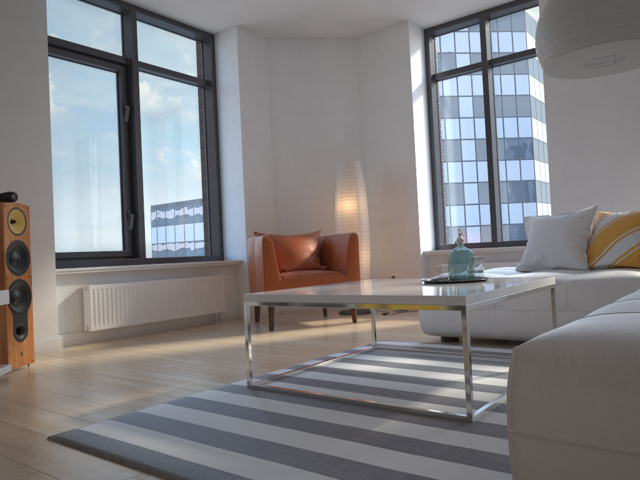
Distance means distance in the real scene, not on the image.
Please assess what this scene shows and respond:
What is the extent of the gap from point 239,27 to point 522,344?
17.4ft

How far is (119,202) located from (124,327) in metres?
1.16

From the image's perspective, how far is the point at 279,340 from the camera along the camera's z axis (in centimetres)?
407

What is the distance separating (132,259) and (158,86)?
1748 mm

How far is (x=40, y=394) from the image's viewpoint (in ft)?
8.80

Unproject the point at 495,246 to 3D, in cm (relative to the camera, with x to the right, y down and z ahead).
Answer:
(176, 7, 554)

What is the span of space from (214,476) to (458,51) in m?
5.41

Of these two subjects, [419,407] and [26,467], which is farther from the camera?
[419,407]

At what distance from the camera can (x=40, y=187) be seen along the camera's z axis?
401cm

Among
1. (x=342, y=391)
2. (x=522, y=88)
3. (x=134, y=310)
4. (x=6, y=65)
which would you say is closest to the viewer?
(x=342, y=391)

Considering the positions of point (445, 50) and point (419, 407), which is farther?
point (445, 50)

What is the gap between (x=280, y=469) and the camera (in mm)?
1559

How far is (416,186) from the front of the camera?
18.7ft

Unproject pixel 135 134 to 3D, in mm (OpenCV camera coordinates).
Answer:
(-1685, -967, 5058)

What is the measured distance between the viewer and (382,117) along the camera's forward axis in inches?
234

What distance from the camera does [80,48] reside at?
4.75 m

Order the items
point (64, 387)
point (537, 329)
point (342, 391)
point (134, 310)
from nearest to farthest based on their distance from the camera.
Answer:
point (342, 391), point (64, 387), point (537, 329), point (134, 310)

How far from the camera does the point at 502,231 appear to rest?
222 inches

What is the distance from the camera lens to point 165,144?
5.47 meters

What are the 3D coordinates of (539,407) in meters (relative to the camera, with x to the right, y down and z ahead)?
(0.43, 0.33, 1.08)

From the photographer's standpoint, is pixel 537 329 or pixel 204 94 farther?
pixel 204 94

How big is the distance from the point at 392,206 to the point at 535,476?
4871mm

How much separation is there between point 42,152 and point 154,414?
2.65m
